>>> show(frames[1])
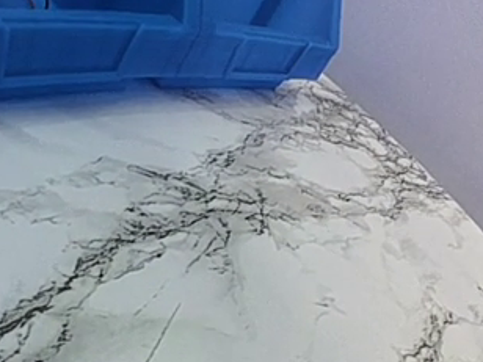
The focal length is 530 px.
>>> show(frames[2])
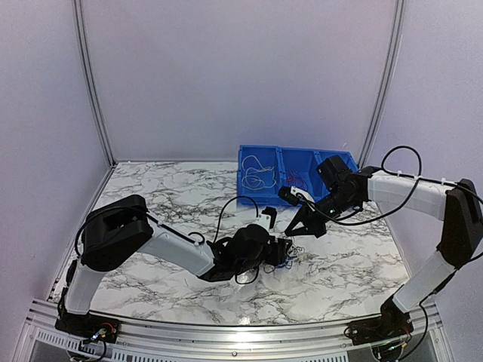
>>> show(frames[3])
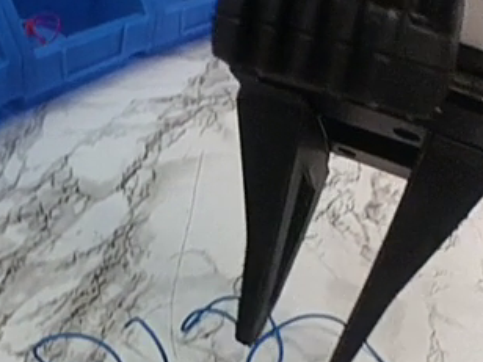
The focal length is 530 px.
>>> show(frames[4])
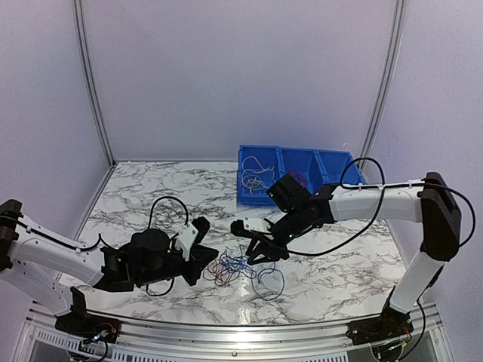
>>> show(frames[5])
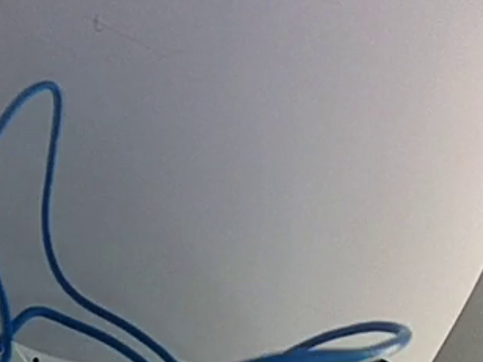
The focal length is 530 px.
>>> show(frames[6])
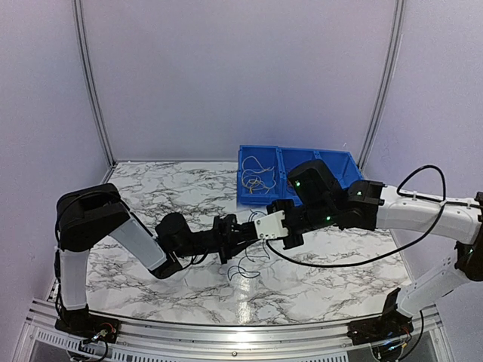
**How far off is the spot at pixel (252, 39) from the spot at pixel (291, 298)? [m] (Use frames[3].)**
0.245 m.

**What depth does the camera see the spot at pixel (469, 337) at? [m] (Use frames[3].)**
0.305 m.

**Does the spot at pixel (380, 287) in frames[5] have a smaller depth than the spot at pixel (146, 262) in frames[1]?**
No.

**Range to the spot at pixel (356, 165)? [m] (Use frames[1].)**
0.390 m.

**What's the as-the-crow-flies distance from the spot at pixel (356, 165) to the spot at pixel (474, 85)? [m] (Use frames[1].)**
0.183 m.

